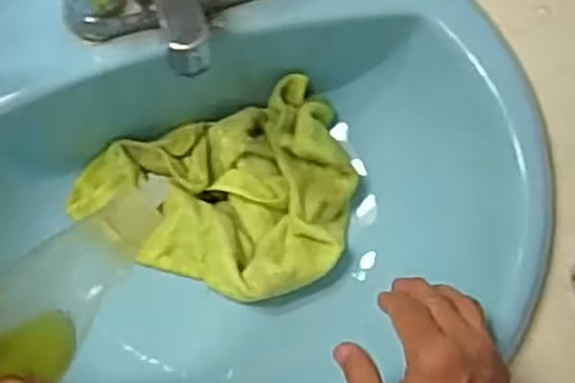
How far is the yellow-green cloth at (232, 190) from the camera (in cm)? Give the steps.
Edges: (70, 218), (335, 115)
True size ≈ 23.6 cm
Apparent size = √((335 - 70)² + (218 - 115)²) = 284 px
Focal length ≈ 780 px
Distance from the camera = focal length · true size / apparent size = 780 · 23.6 / 284 = 64.8 cm
